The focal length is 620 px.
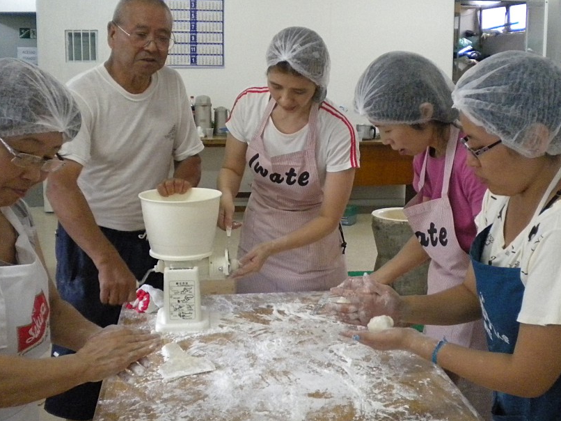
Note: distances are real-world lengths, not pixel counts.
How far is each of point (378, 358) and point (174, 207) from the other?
69 centimetres

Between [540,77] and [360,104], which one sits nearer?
[540,77]

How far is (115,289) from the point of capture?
2.11 m

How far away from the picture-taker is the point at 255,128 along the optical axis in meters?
2.40

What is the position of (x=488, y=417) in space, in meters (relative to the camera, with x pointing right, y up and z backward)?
(0.68, -0.68, -2.01)

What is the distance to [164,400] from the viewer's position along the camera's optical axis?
142 centimetres

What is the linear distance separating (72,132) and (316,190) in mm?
1112

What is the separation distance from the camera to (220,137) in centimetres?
655

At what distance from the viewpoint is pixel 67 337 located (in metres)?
1.68

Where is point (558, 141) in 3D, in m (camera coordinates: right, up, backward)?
(0.58, 0.14, -1.28)

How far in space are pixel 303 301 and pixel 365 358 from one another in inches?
18.1

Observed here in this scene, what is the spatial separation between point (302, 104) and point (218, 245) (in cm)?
346

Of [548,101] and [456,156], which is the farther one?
[456,156]

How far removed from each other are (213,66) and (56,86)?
5.64m

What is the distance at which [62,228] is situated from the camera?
2283 millimetres

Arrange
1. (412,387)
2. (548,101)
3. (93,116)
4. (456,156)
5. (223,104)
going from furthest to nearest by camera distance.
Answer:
1. (223,104)
2. (93,116)
3. (456,156)
4. (412,387)
5. (548,101)

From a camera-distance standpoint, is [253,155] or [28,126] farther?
[253,155]

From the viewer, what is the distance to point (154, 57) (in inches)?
86.5

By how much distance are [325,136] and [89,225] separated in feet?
2.94

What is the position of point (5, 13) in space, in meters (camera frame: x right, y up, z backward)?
(-4.10, 2.94, -9.34)

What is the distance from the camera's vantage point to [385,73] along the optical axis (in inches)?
73.0

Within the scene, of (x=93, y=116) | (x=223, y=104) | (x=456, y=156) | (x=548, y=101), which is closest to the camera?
(x=548, y=101)

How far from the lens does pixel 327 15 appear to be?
6.85 m
